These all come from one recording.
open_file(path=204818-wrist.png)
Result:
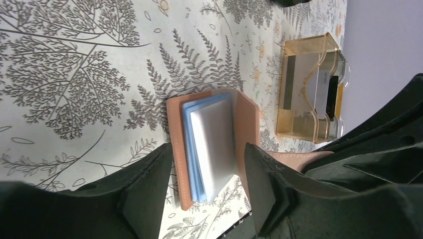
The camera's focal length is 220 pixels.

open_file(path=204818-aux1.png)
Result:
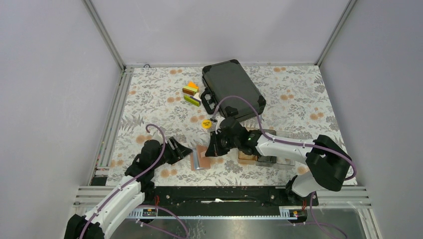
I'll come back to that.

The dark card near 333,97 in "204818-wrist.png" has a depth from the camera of 16.9 inches.
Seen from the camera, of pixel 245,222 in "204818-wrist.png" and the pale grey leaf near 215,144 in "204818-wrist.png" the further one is pixel 245,222 in "204818-wrist.png".
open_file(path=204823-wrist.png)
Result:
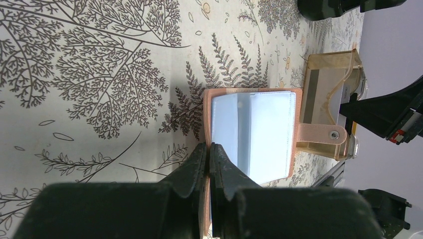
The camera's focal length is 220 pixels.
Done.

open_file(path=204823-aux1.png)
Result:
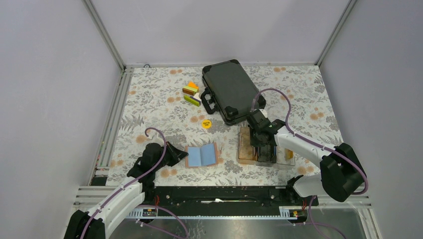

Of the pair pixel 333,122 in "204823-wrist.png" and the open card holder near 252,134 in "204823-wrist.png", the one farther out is pixel 333,122 in "204823-wrist.png".
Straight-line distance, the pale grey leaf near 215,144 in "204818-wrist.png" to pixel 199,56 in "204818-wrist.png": 3.3 inches.
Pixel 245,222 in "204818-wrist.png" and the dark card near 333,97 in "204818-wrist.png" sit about 11.9 inches from each other.
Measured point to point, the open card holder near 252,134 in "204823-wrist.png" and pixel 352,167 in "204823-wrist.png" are 28.6 inches apart.
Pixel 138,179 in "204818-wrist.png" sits 3.2 inches from the camera.
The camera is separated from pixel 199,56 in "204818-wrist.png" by 7.9 inches.
